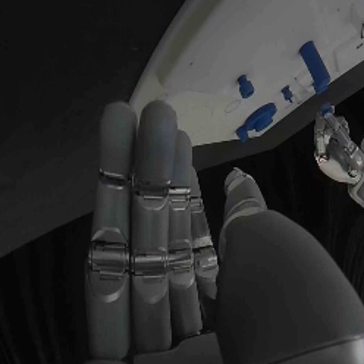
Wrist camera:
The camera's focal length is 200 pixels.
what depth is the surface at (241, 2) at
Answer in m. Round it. 0.09 m
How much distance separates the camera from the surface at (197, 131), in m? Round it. 0.27 m
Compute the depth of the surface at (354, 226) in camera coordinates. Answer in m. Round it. 1.02 m
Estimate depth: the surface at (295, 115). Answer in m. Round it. 0.48 m
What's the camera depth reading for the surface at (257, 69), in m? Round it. 0.16 m
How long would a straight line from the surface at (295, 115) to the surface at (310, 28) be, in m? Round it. 0.41 m
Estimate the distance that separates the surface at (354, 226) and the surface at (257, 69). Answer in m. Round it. 1.46 m
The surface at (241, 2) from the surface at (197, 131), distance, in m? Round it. 0.18 m
